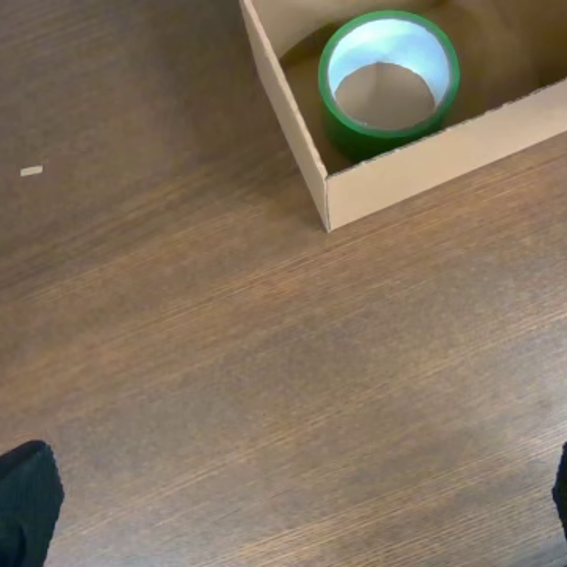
fingertips → the green tape roll at x=388, y=37 (centimeters) = 33
